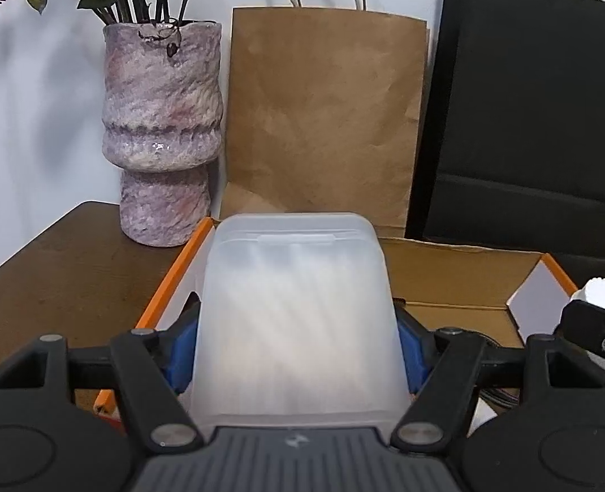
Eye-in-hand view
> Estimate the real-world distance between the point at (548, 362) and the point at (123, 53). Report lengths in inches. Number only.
15.7
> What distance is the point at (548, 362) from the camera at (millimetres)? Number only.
86
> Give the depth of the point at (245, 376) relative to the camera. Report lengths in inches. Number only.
4.2
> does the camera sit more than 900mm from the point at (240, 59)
Nope
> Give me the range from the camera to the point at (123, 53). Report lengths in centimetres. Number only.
34.1
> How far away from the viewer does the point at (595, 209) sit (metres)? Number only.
0.360
